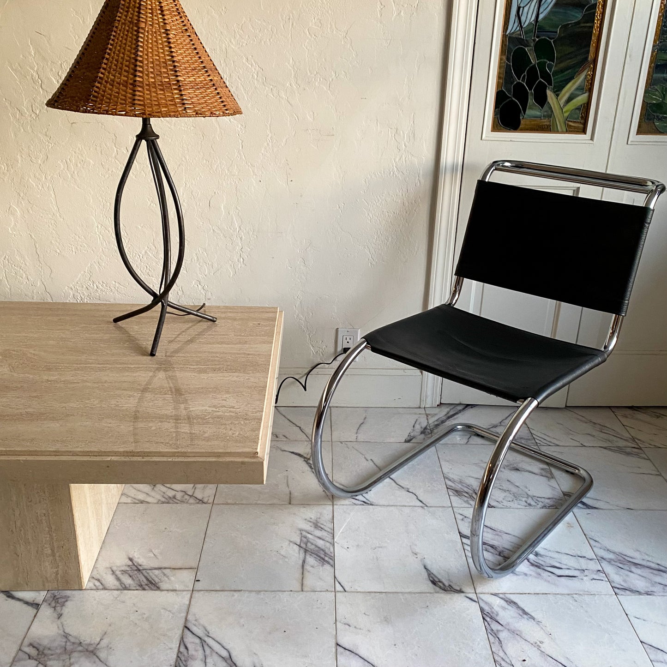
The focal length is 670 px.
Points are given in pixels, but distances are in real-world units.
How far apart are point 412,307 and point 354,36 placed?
82 centimetres

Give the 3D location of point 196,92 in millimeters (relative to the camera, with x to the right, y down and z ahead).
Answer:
(-283, -497, 1385)

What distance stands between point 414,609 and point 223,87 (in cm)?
121

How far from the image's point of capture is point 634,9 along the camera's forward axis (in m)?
1.85

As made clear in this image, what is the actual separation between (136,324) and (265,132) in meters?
0.65

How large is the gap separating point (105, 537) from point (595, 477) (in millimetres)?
1349

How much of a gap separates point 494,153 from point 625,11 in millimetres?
505

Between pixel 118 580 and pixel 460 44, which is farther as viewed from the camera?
pixel 460 44

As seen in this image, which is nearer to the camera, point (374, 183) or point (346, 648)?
point (346, 648)

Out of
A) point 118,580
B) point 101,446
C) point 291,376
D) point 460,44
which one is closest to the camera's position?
point 101,446

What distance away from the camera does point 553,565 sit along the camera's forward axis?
1608mm

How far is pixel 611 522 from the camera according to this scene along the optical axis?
176 cm

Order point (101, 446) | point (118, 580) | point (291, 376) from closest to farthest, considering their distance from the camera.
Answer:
1. point (101, 446)
2. point (118, 580)
3. point (291, 376)

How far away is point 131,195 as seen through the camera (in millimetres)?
1968

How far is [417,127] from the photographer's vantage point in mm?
1936

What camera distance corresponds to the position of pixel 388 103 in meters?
1.91

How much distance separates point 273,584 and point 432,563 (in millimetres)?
382

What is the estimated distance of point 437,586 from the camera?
1.54 metres

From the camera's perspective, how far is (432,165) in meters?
1.98

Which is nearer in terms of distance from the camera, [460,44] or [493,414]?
[460,44]

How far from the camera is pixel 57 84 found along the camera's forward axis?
1827 mm

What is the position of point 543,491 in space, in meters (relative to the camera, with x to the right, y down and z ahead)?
(0.59, 0.44, 1.88)

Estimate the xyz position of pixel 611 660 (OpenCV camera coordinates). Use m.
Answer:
(0.56, 0.66, 1.36)
